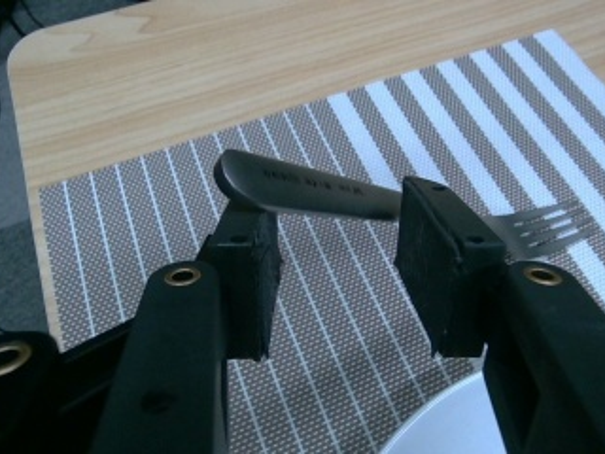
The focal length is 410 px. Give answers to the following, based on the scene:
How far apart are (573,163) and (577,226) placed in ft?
0.118

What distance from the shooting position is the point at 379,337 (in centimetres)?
16.9

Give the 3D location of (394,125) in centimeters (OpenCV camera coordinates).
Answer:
(4.8, -5.3, 21.4)

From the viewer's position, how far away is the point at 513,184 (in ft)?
0.652

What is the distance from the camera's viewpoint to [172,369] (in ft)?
0.185

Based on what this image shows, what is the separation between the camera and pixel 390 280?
0.179 meters

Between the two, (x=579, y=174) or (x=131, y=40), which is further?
(x=131, y=40)

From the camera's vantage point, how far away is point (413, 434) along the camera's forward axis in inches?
5.51

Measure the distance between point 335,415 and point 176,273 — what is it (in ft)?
0.354

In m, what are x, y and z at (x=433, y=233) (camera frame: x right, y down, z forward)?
(0.029, 0.001, 0.090)

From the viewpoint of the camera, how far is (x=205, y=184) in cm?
20.1

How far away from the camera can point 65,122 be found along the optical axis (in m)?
0.218

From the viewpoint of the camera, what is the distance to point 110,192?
19.9 cm

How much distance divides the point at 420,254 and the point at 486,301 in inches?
0.83

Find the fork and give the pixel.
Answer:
(369,197)

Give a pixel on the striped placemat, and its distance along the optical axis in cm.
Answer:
(483, 122), 21.5 cm

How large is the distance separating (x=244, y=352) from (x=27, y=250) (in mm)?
980

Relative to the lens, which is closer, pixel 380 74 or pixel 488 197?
pixel 488 197

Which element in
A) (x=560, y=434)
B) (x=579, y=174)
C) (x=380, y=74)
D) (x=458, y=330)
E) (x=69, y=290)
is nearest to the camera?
(x=560, y=434)
